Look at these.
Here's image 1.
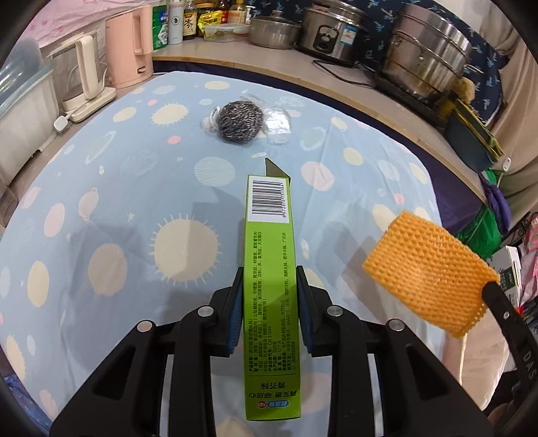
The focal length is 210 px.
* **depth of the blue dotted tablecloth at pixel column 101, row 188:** 18.5 centimeters.
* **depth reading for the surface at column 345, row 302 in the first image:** 17.5 centimeters.
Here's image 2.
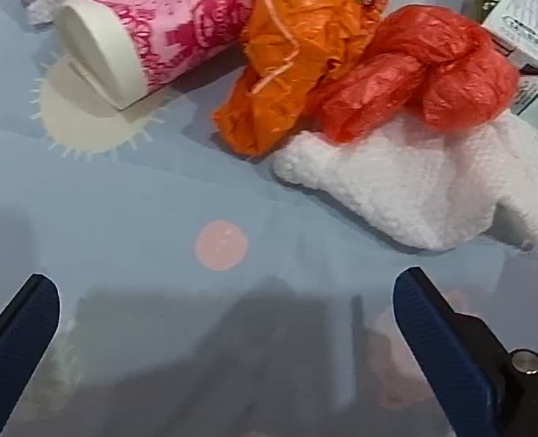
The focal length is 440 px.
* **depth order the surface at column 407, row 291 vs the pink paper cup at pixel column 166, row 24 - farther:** The pink paper cup at pixel column 166, row 24.
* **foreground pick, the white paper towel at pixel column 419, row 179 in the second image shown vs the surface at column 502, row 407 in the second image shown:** The surface at column 502, row 407 in the second image shown.
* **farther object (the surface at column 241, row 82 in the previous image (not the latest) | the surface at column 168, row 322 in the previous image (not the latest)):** The surface at column 241, row 82 in the previous image (not the latest).
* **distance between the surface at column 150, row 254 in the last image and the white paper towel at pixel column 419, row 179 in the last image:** 10.8 centimeters.
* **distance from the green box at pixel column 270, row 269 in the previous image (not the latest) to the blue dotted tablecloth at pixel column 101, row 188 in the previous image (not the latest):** 22.5 centimeters.
